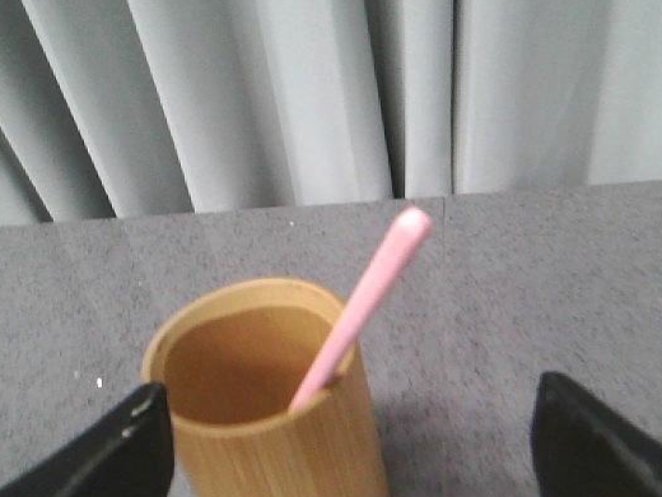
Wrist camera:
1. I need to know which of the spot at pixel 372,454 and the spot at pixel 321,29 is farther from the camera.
The spot at pixel 321,29
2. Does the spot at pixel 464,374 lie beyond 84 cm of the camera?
No
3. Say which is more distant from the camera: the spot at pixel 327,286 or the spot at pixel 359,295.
The spot at pixel 327,286
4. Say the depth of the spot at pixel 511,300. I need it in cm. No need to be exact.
Approximately 42 cm
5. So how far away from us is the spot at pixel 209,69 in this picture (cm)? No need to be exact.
Approximately 52 cm
